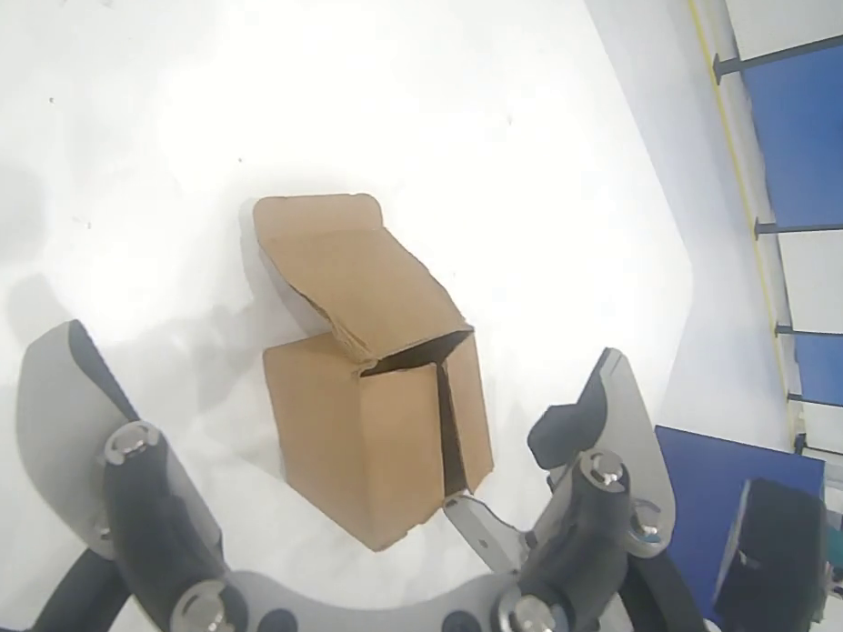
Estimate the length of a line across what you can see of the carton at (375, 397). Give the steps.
Real size ≈ 17.7 cm
Edge pixels: (346, 196), (397, 540)
Apparent size = √((397 - 346)² + (540 - 196)²) = 348 px
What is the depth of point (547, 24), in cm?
37.5
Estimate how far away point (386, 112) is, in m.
0.281
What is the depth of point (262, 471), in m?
0.239
